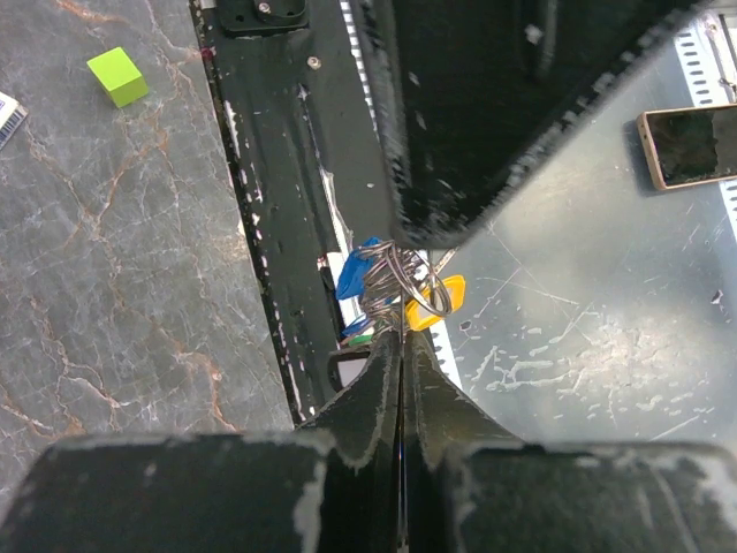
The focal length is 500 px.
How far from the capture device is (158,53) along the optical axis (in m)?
0.385

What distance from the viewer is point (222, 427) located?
0.355 m

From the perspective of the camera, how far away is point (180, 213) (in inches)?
14.60

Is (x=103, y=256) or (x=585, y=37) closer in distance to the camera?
(x=585, y=37)

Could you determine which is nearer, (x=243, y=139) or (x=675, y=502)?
(x=675, y=502)

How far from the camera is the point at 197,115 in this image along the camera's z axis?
0.384 m

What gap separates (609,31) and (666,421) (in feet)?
1.537

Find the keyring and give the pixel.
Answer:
[409, 285]

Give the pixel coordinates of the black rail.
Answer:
[293,173]

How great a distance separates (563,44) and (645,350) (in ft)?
1.469

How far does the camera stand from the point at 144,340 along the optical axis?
1.158ft

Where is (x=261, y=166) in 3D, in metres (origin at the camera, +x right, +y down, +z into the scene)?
(-0.081, -0.084, 0.389)

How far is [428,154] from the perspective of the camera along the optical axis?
0.251 ft

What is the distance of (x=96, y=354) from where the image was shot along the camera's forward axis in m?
0.346

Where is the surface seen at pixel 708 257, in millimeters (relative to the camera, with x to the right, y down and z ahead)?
(340, -19, 468)

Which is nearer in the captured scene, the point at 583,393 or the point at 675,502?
the point at 675,502

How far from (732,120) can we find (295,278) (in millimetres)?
478

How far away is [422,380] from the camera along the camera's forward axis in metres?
0.101
